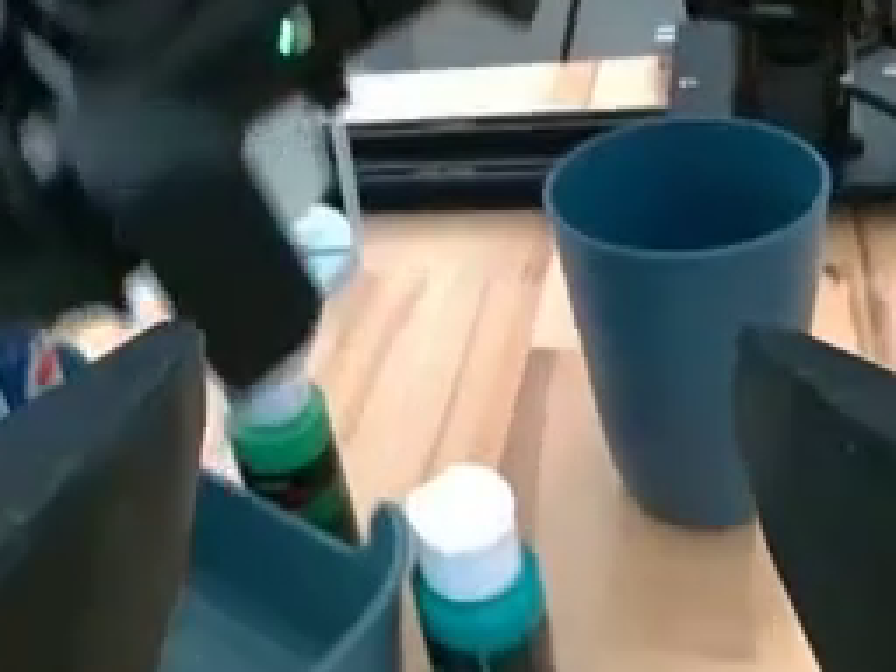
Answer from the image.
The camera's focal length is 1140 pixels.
From this view, does the white cap near (x=460, y=509) appear wider than 5 cm? (yes/no)
no
In camera-relative terms, what left/right, up/down and forward/back movement carries the white cap near (x=460, y=509) to the position of the green-labelled paint bottle near (x=477, y=582)? Answer in cm.
right 0.4, down 1.8, back 0.2
